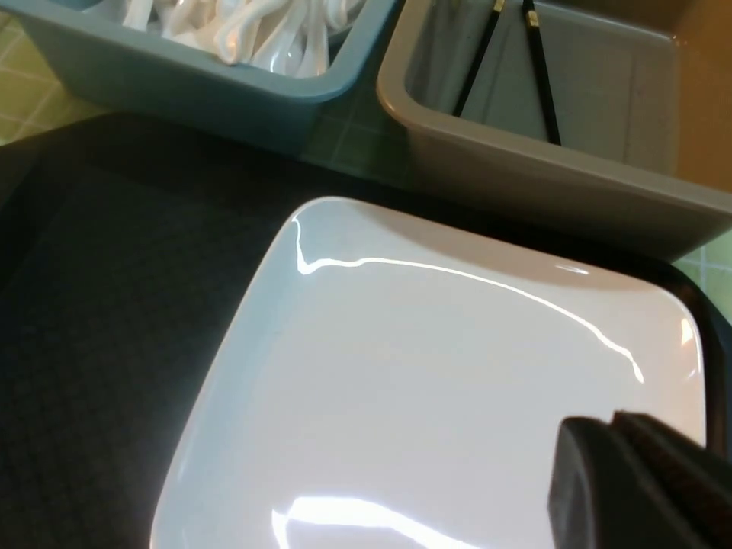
- What's the camera's distance to the spot at pixel (672, 393)?
(a) 195 mm (b) 364 mm
- b
- What depth does the camera see the spot at pixel (184, 287) at?
(a) 384 mm (b) 191 mm
- a
- closer one? the spot at pixel (246, 153) / the spot at pixel (235, 491)
(a) the spot at pixel (246, 153) (b) the spot at pixel (235, 491)
- b
- the spot at pixel (325, 504) further than 200 mm from cam
(a) Yes (b) No
- a
- What's the range from the camera to the spot at pixel (455, 235)?
(a) 406 mm (b) 1702 mm (c) 3485 mm (d) 831 mm
- a
